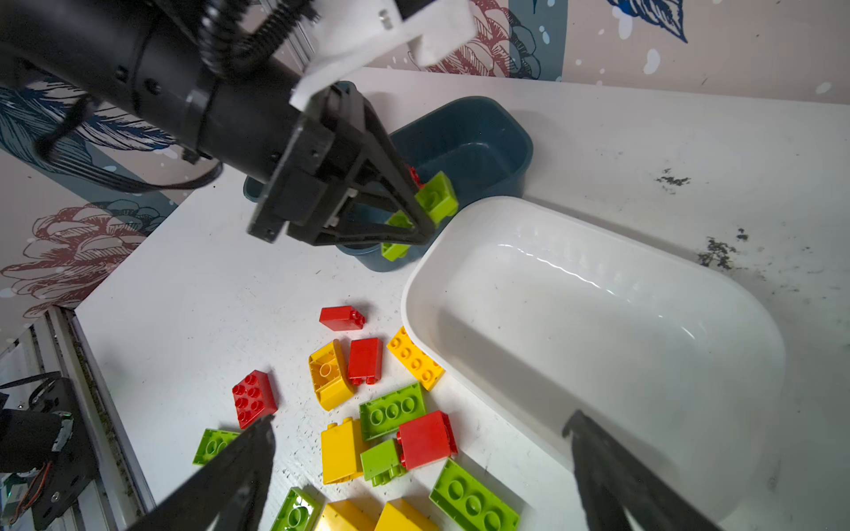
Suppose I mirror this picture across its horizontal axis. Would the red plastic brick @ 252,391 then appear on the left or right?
left
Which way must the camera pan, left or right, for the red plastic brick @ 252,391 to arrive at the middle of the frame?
left
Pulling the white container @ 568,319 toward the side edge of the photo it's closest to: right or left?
right
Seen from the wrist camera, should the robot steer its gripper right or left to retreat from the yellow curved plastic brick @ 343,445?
right
